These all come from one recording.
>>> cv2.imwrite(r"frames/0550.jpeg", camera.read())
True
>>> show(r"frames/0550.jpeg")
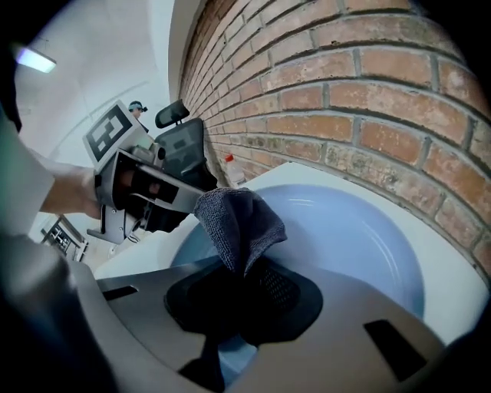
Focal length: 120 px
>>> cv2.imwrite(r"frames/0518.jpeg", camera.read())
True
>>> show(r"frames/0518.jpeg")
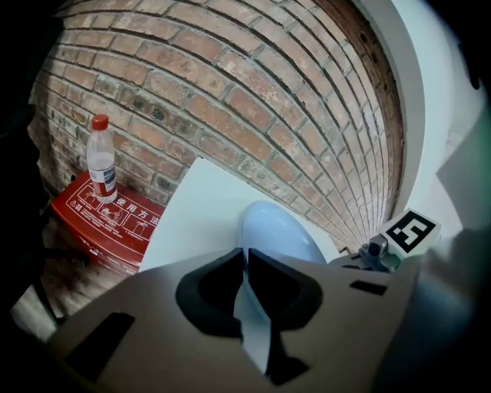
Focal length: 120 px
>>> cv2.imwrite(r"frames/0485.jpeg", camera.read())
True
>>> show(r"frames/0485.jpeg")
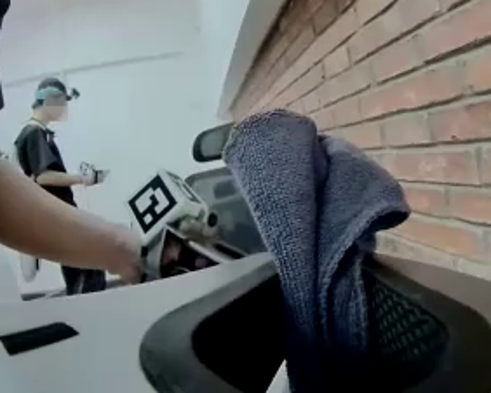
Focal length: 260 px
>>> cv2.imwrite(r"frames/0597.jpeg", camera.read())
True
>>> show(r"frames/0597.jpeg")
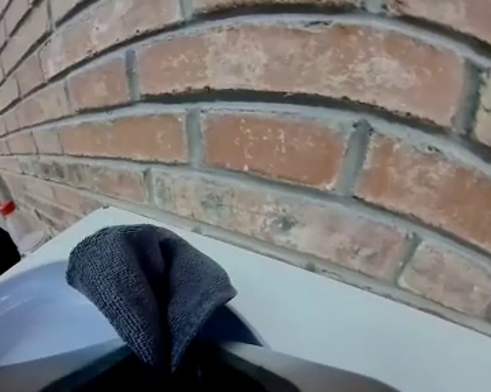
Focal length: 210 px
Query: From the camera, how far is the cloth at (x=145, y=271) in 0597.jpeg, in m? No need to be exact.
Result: Estimated at 0.08 m.
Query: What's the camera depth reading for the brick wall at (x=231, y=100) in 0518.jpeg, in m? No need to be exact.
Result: About 0.21 m.
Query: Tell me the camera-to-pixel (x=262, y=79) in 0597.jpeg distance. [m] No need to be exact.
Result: It's about 0.14 m away.
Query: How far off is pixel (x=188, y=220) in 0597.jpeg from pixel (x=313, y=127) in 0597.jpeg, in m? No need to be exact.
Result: 0.15 m
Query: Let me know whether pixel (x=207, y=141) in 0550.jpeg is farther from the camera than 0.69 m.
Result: Yep
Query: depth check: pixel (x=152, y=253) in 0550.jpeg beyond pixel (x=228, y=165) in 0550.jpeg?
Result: Nope
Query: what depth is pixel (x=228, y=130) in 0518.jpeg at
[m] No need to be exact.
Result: Pixel (x=228, y=130) in 0518.jpeg sits about 0.25 m away.
